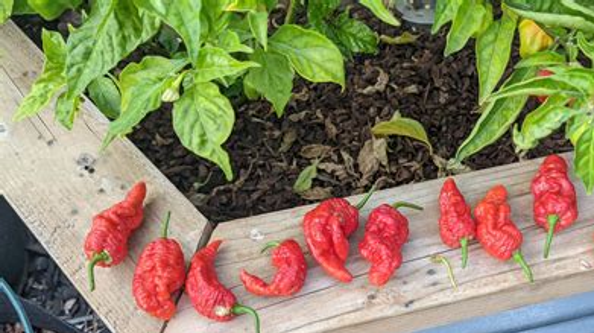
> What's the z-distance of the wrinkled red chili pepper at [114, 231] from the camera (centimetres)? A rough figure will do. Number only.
76
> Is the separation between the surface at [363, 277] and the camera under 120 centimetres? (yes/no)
Yes
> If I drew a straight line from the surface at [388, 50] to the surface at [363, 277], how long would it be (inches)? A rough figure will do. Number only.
13
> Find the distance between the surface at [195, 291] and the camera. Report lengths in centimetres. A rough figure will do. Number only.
75
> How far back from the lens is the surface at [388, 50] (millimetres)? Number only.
1030
